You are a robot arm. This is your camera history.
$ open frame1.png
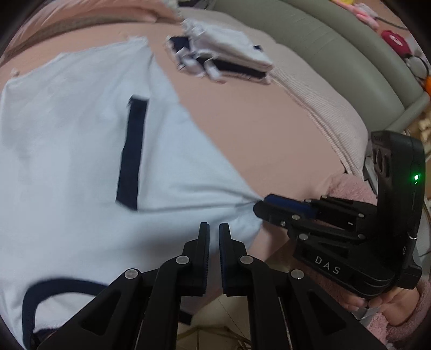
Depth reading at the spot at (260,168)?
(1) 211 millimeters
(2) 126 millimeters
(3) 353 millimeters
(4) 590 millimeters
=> (1) 211 millimeters
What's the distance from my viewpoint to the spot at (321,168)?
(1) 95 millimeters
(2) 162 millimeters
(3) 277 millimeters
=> (3) 277 millimeters
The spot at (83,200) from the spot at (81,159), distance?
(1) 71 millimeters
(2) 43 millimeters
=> (2) 43 millimeters
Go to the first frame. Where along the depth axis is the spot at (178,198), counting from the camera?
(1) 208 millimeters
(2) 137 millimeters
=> (2) 137 millimeters
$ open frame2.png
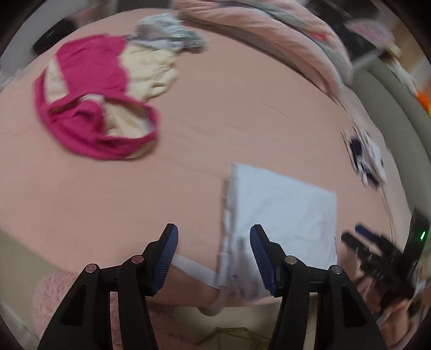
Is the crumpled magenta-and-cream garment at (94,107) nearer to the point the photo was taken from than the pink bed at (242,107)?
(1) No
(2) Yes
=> (2) Yes
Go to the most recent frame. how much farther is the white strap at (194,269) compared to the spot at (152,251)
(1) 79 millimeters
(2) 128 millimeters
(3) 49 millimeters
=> (1) 79 millimeters
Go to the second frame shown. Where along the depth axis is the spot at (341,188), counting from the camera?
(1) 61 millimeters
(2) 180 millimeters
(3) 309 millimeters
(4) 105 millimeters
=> (3) 309 millimeters
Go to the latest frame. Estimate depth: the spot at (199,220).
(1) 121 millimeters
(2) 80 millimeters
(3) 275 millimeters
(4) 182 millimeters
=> (4) 182 millimeters
